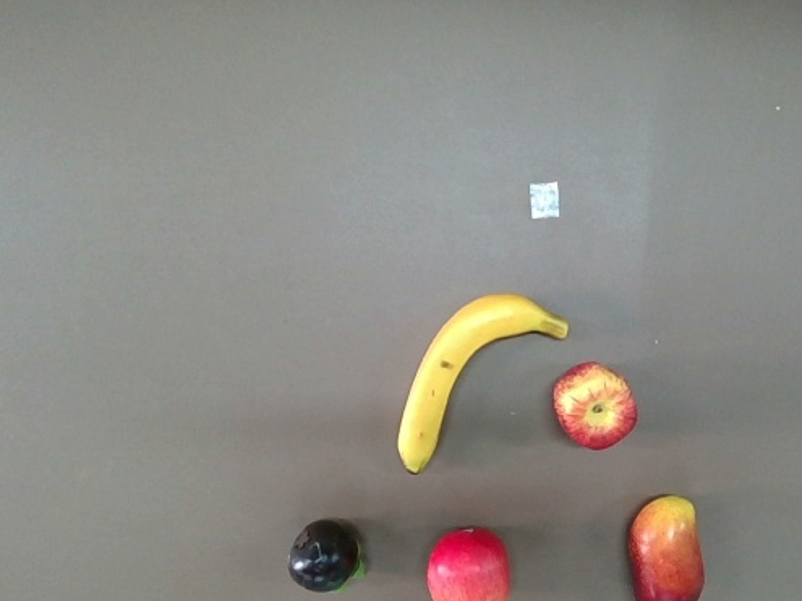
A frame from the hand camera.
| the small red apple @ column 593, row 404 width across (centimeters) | 6.4 |
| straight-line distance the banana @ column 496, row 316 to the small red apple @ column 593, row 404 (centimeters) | 10.9 |
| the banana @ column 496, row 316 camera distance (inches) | 20.9 |
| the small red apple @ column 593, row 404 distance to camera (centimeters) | 51.8 |
